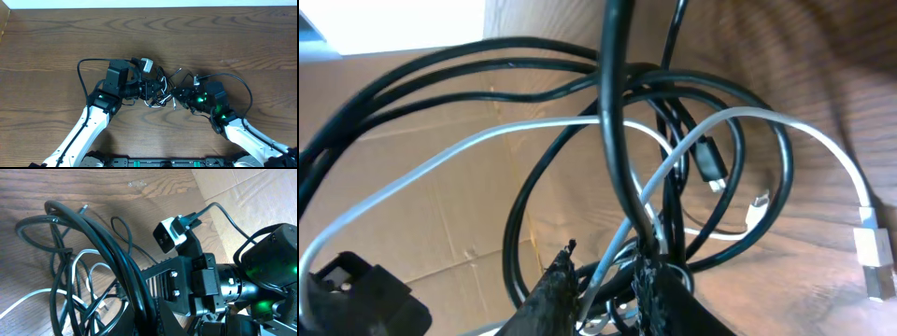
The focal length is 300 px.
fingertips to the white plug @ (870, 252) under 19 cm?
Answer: Yes.
